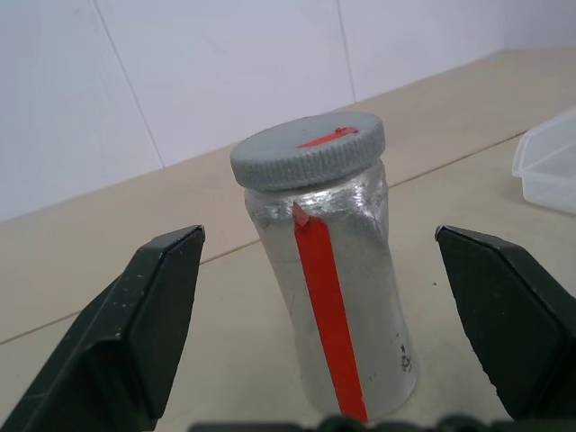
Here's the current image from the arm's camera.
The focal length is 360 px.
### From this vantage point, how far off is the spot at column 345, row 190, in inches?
It's about 4.0 in away.

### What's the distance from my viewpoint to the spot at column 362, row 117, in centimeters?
I'd estimate 10.6 cm.

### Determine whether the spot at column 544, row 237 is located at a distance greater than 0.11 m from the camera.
Yes

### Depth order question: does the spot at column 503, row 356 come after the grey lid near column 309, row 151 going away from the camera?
No

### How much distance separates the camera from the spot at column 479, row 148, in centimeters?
The depth is 34.3 cm.

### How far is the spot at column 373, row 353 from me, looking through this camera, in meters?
I'd estimate 0.126 m.

